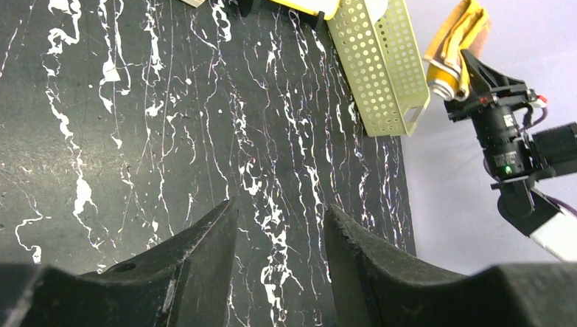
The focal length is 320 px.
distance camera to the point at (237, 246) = 368 millimeters.
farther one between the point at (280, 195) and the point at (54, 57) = The point at (280, 195).
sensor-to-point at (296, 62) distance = 492 millimeters.
